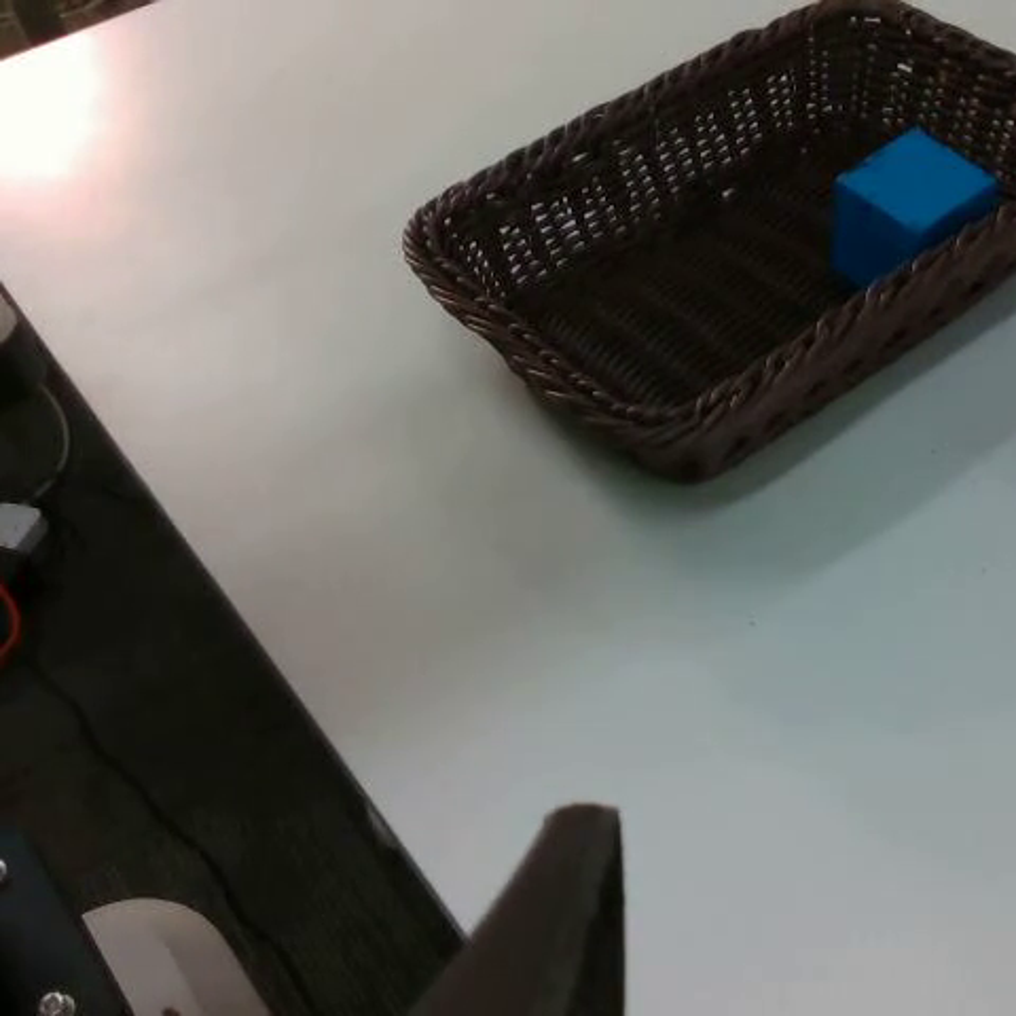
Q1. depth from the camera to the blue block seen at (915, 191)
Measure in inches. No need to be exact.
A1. 22 inches.

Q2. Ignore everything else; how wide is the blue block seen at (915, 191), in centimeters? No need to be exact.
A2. 7 centimeters.

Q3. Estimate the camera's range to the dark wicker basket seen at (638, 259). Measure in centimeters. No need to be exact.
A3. 63 centimeters.

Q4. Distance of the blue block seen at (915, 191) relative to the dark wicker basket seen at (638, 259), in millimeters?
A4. 141 millimeters.

